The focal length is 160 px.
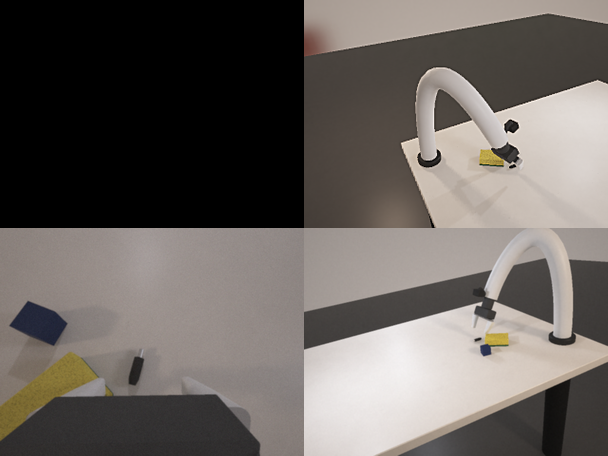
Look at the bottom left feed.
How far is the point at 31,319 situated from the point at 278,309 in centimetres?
30.1

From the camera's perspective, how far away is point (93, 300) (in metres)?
0.20

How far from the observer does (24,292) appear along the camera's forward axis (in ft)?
0.62

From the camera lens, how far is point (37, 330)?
14.8 cm

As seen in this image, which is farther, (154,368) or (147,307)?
(147,307)

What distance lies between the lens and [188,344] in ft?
0.62

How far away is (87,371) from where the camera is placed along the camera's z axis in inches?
5.56

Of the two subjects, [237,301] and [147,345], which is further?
[237,301]

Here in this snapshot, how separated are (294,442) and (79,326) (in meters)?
0.27

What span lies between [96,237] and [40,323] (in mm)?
155

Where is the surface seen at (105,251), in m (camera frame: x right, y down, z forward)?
(-0.065, -0.128, 0.220)

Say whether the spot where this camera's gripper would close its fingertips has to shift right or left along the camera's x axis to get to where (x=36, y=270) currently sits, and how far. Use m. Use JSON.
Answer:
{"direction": "left", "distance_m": 0.141}

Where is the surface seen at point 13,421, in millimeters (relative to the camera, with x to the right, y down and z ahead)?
(-110, 64, 125)

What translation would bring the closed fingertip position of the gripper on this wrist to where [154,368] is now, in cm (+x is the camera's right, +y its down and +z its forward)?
(1.0, -0.9, 4.2)

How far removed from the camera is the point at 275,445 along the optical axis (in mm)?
164

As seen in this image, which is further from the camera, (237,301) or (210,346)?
(237,301)

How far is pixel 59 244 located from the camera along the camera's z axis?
0.710 ft

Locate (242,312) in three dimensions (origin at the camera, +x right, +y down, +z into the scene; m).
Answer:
(0.122, -0.040, 0.210)

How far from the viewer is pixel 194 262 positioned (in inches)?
9.00

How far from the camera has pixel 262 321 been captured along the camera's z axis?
20.8cm

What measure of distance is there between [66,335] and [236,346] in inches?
8.06

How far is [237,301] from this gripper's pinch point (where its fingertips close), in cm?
17.5

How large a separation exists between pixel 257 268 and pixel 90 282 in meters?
0.24

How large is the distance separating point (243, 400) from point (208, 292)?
143mm
